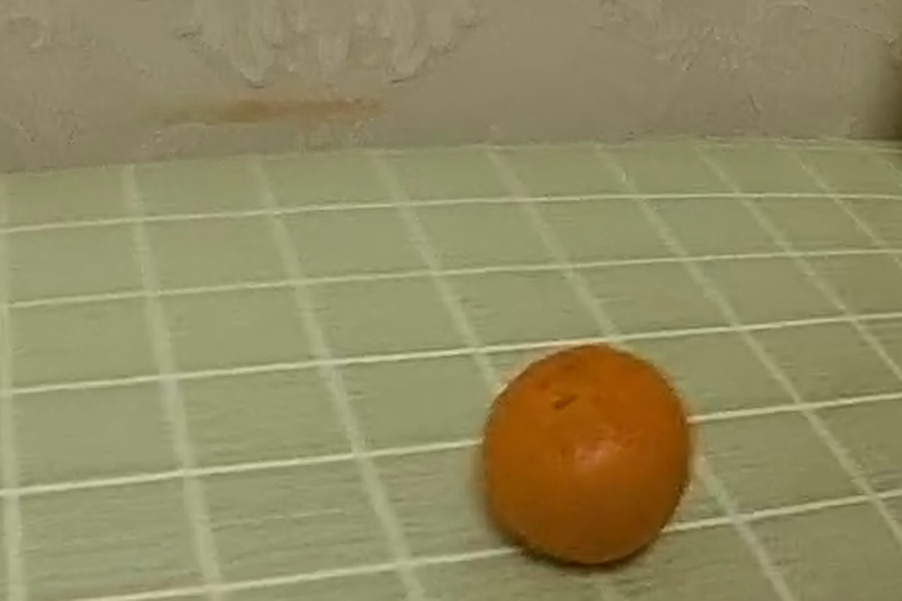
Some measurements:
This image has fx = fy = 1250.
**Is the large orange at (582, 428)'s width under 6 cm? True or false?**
True.

